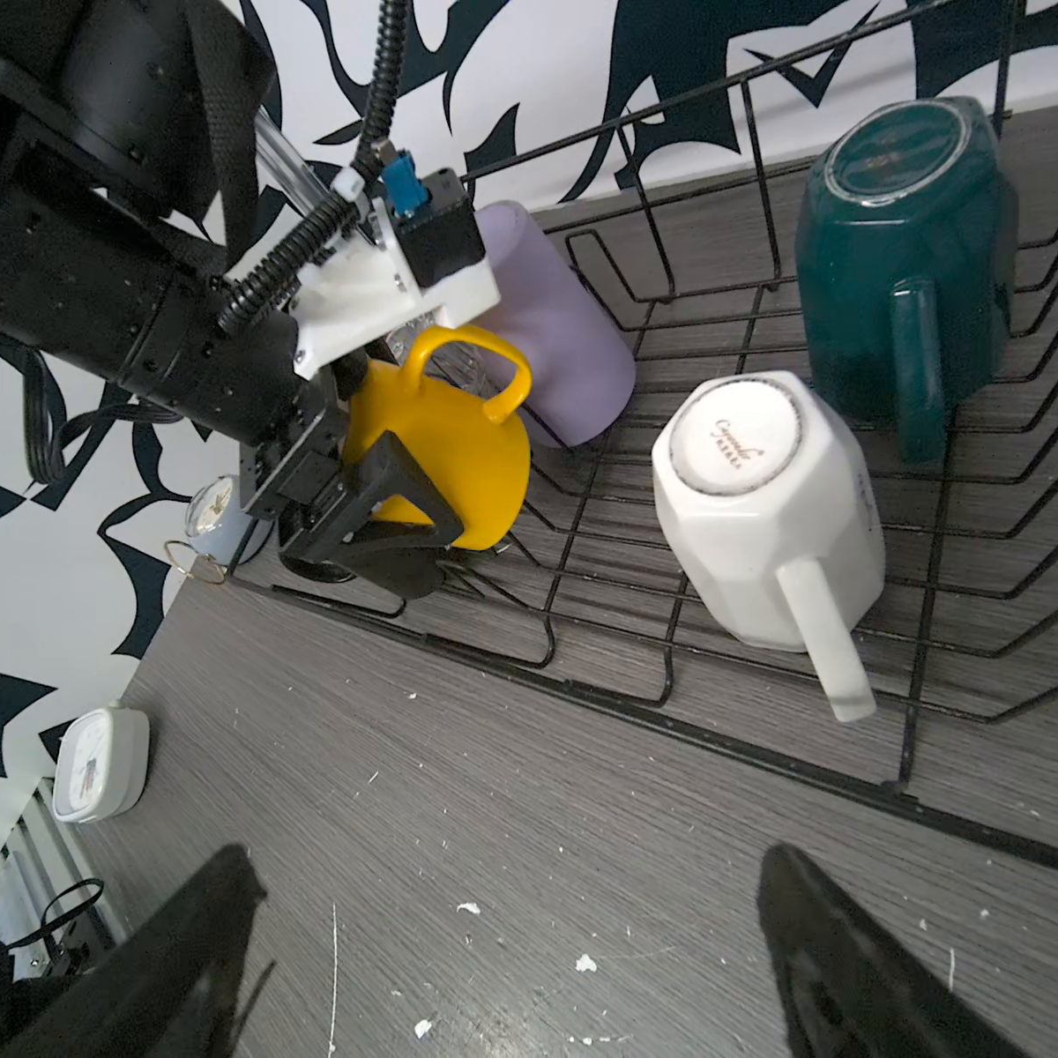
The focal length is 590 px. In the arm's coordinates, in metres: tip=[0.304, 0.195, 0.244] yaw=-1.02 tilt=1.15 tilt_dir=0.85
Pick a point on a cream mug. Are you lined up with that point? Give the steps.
Cream mug: at (764, 523)
Spot straight below the gripper: (797, 923)
Gap right in the picture ≈ 0.043 m (as if seen from straight overhead; perspective puts the point's pixel left of the landing spot)
Gap up in the picture ≈ 0.104 m
Picture right, in the arm's axes = (cos(yaw), sin(yaw)) = (cos(-1.02), sin(-1.02)) = (0.523, -0.852)
Picture up, in the arm's axes = (-sin(yaw), cos(yaw)) = (0.852, 0.523)
Move = gap right × picture right + gap up × picture up = 0.043 × (0.523, -0.852) + 0.104 × (0.852, 0.523) = (0.111, 0.018) m
Target = tip + move = (0.304, 0.195) + (0.111, 0.018) = (0.415, 0.213) m
Length of the move = √(0.111² + 0.018²) = 0.112 m
Lined up (within 0.02 m)? 0.112 ≥ 0.02, so no
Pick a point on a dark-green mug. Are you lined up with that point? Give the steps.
Dark-green mug: at (901, 265)
Spot straight below the gripper: (797, 923)
Gap right in the picture ≈ 0.113 m
Gap up in the picture ≈ 0.193 m
Picture right, in the arm's axes = (cos(yaw), sin(yaw)) = (cos(-1.02), sin(-1.02)) = (0.523, -0.852)
Picture up, in the arm's axes = (-sin(yaw), cos(yaw)) = (0.852, 0.523)
Move = gap right × picture right + gap up × picture up = 0.113 × (0.523, -0.852) + 0.193 × (0.852, 0.523) = (0.224, 0.005) m
Target = tip + move = (0.304, 0.195) + (0.224, 0.005) = (0.528, 0.200) m
Length of the move = √(0.224² + 0.005²) = 0.224 m
Lined up (within 0.02 m)? 0.224 ≥ 0.02, so no
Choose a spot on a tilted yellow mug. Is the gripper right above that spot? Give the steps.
Tilted yellow mug: at (443, 459)
Spot straight below the gripper: (797, 923)
Gap right in the picture ≈ -0.090 m
Gap up in the picture ≈ 0.181 m
Picture right, in the arm's axes = (cos(yaw), sin(yaw)) = (cos(-1.02), sin(-1.02)) = (0.523, -0.852)
Picture up, in the arm's axes = (-sin(yaw), cos(yaw)) = (0.852, 0.523)
Move = gap right × picture right + gap up × picture up = -0.090 × (0.523, -0.852) + 0.181 × (0.852, 0.523) = (0.107, 0.171) m
Target = tip + move = (0.304, 0.195) + (0.107, 0.171) = (0.411, 0.366) m
Length of the move = √(0.107² + 0.171²) = 0.202 m
Lined up (within 0.02 m)? 0.202 ≥ 0.02, so no
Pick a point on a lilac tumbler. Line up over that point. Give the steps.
Lilac tumbler: at (544, 320)
Spot straight below the gripper: (797, 923)
Gap right in the picture ≈ -0.040 m
Gap up in the picture ≈ 0.269 m
Picture right, in the arm's axes = (cos(yaw), sin(yaw)) = (cos(-1.02), sin(-1.02)) = (0.523, -0.852)
Picture up, in the arm's axes = (-sin(yaw), cos(yaw)) = (0.852, 0.523)
Move = gap right × picture right + gap up × picture up = -0.040 × (0.523, -0.852) + 0.269 × (0.852, 0.523) = (0.208, 0.175) m
Target = tip + move = (0.304, 0.195) + (0.208, 0.175) = (0.512, 0.370) m
Length of the move = √(0.208² + 0.175²) = 0.272 m
Lined up before moving (within 0.02 m)? 0.272 ≥ 0.02, so no
